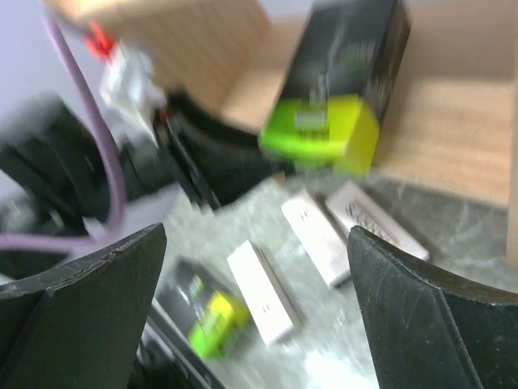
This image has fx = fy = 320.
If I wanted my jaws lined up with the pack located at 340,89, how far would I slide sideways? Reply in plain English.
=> The horizontal offset in the image from the tool tip to the pack located at 340,89 is 7.1 centimetres to the right.
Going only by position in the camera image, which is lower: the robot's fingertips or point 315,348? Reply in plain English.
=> In the camera image, point 315,348 appears lower than the robot's fingertips.
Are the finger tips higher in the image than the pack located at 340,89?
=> No.
